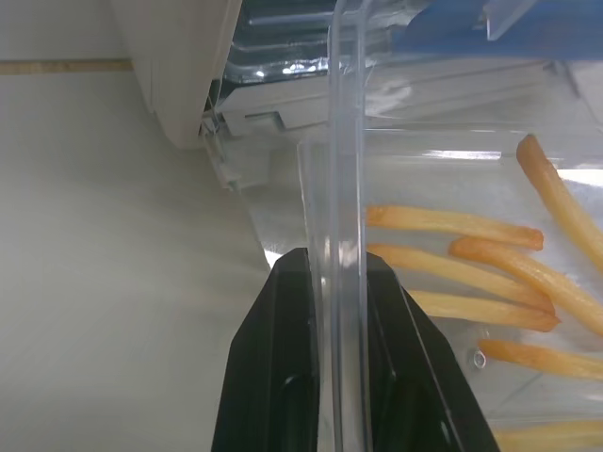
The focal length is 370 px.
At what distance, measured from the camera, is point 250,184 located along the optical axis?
16.0 cm

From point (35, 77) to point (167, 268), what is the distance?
0.344 ft

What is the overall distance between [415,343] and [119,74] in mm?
171

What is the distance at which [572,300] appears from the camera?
126mm

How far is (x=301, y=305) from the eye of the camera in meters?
0.069

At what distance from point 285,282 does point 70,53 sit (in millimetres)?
165

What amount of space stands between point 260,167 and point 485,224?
0.092m

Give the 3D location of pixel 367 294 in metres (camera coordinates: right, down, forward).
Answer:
(0.013, 0.013, 0.074)

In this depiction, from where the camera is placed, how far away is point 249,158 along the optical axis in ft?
0.529

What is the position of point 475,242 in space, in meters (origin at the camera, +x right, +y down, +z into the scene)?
(0.061, 0.005, 0.130)

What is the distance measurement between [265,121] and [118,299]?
95mm

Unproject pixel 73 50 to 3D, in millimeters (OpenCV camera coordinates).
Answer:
(-105, -81, 168)

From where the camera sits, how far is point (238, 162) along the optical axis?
0.528 feet

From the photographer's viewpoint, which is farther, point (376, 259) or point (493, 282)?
point (493, 282)

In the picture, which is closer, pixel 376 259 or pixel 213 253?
pixel 376 259

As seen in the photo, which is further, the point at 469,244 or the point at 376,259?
the point at 469,244

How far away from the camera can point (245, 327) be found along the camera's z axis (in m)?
0.068

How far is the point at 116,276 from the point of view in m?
0.146

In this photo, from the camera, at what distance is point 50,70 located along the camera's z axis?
0.164m

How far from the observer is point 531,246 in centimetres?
13.5

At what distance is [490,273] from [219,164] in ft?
0.375
